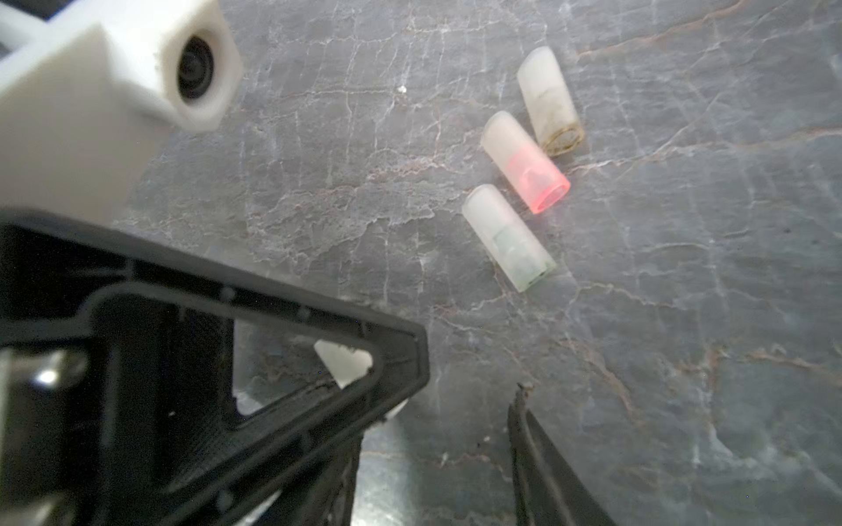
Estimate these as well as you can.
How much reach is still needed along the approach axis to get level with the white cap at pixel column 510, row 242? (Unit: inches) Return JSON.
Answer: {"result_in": 1.1}
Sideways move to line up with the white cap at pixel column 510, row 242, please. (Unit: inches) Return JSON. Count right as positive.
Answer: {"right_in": 1.0}
